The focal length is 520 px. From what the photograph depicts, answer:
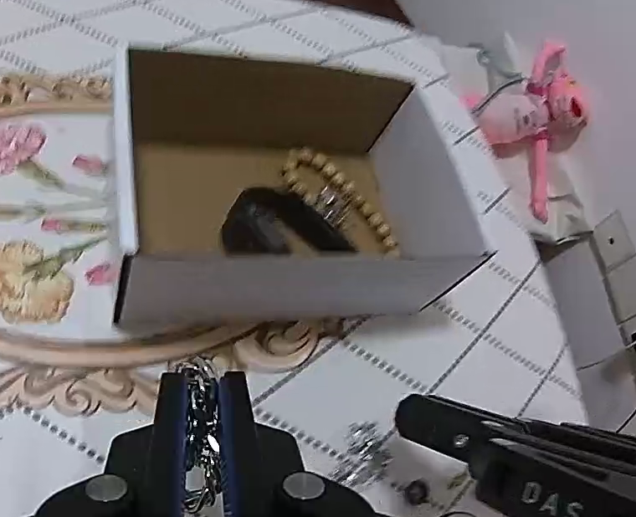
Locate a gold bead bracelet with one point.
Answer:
(350, 199)

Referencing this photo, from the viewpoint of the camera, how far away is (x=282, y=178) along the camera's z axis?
305mm

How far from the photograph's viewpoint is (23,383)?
0.19m

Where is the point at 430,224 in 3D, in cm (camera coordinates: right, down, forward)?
(6.5, -1.9, 28.9)

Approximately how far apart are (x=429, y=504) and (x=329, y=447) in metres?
0.07

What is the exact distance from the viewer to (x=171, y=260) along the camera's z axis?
0.580 feet

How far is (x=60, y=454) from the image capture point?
0.607 feet

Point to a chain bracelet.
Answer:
(201, 437)

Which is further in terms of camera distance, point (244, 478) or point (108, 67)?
point (108, 67)

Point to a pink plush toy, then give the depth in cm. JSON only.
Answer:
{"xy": [534, 115], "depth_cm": 80.8}

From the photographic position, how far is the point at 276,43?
1.234 feet

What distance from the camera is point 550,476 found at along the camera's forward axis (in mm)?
108

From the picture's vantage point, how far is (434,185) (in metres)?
0.28

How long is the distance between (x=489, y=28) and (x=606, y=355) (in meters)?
0.69

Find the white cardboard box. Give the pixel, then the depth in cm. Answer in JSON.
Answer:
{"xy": [278, 283], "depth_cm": 21.5}

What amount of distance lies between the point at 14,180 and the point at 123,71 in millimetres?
89

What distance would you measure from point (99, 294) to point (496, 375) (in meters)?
0.24

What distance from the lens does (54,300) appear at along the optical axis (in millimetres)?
215

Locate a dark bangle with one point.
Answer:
(269,223)

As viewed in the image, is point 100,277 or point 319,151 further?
point 319,151

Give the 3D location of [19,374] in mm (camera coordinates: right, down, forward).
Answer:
(-128, 52, 193)

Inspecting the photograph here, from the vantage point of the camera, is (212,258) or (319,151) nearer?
(212,258)
